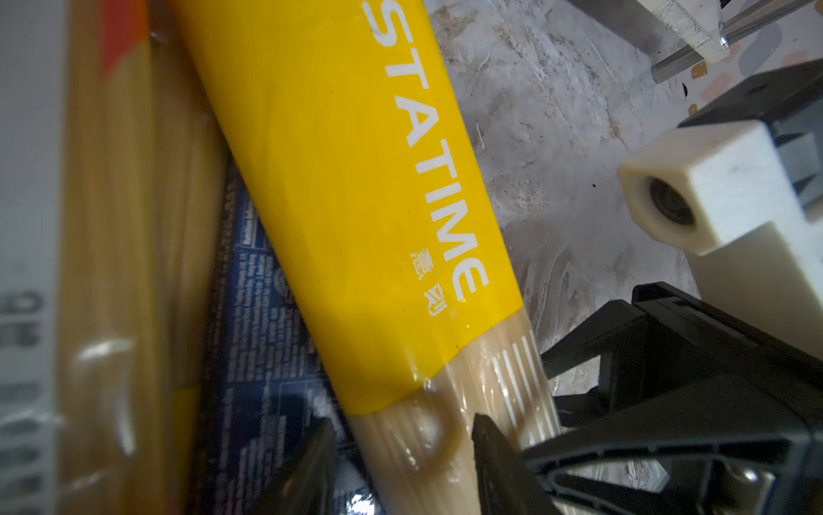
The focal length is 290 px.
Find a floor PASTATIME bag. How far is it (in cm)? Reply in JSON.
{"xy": [324, 77], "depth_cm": 8.8}
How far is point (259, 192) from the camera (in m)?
0.090
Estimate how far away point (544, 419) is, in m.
0.116
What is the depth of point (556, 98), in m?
0.259
